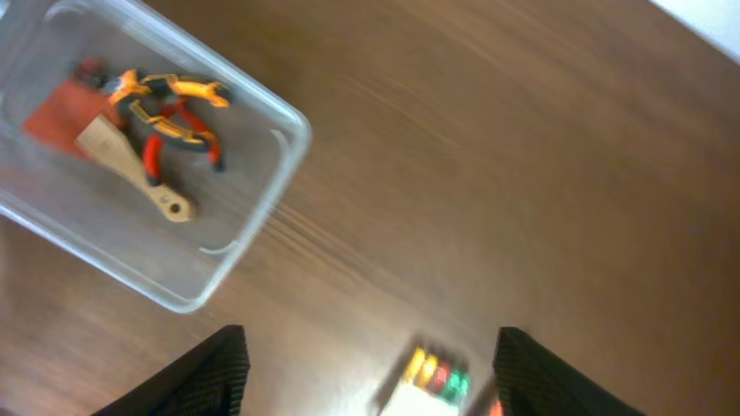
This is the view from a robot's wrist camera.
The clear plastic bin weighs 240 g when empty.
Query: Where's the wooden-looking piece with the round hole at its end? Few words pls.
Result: In the clear plastic bin
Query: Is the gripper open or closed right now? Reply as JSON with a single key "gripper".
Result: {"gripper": "open"}
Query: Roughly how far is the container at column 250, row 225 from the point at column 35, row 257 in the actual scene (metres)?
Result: approx. 0.222 meters
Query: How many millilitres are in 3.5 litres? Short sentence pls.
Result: There are 3500 millilitres in 3.5 litres.
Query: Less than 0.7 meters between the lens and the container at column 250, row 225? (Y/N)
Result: Y
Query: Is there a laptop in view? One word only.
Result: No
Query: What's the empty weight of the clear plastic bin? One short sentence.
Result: The clear plastic bin weighs 240 g when empty.
